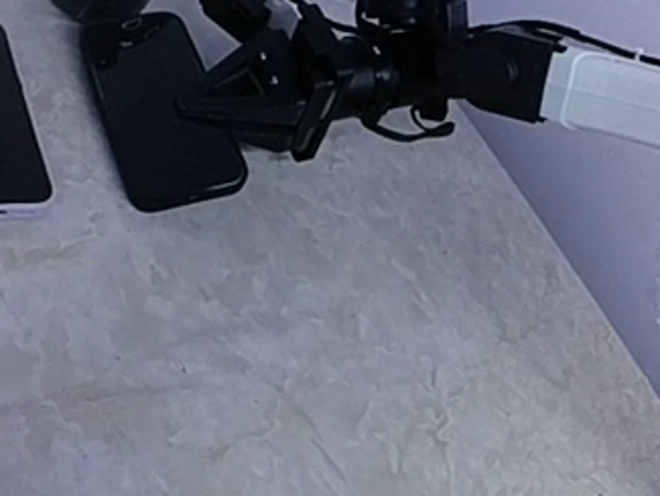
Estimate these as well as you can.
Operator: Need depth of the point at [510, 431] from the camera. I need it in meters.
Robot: About 0.510 meters.
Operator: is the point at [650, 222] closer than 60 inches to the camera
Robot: Yes.
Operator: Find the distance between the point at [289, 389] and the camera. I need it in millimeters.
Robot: About 402 millimeters.
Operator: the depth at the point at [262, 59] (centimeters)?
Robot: About 45.4 centimeters.
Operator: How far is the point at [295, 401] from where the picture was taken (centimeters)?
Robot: About 39.9 centimeters.
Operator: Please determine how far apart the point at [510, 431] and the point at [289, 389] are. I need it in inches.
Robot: About 7.8 inches.
